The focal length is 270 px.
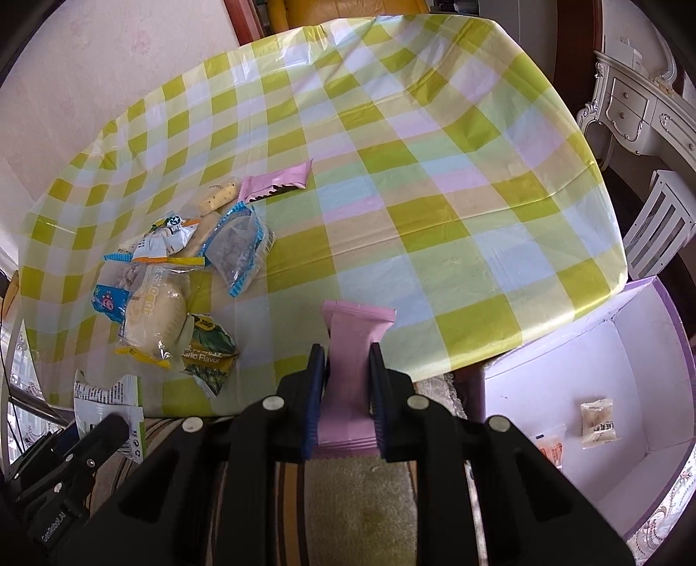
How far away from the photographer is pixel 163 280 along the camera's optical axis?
0.184m

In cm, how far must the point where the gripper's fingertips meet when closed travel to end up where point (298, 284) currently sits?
9.2

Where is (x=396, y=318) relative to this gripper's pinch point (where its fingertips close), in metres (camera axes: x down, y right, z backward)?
(-0.016, 0.032, -0.045)

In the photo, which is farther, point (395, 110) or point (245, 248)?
point (395, 110)

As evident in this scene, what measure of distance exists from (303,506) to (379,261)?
168 millimetres

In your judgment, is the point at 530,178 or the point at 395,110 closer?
the point at 530,178

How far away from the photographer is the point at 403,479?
103 mm

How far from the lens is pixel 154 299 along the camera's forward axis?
0.175 metres

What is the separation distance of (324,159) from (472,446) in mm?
308

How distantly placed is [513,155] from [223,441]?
32.6cm

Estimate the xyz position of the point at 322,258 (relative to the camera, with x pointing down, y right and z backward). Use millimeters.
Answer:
(-23, -19, -212)

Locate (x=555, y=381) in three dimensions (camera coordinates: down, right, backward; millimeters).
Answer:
(113, 249, -234)

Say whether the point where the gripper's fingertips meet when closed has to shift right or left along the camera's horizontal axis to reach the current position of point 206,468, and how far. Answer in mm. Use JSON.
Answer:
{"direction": "left", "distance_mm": 39}

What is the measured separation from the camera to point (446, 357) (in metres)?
0.156

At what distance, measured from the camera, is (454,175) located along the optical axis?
9.32 inches

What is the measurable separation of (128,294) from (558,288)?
37.1cm

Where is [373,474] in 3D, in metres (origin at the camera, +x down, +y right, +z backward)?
(0.090, 0.013, -0.106)

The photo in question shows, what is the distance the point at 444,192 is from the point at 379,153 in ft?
0.313

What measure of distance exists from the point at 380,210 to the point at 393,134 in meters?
0.137

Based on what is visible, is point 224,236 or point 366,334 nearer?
point 366,334

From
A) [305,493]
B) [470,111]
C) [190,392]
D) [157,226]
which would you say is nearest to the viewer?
[305,493]

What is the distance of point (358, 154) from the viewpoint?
28.2 cm

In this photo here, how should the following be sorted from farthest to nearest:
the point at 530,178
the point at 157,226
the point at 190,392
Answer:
the point at 157,226 > the point at 530,178 > the point at 190,392

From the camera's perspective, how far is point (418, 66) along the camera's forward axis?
0.296 metres

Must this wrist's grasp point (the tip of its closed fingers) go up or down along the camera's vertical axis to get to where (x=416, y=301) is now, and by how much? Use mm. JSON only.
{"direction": "up", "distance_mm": 26}

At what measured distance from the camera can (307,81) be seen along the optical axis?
384mm

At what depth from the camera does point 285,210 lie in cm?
25.3
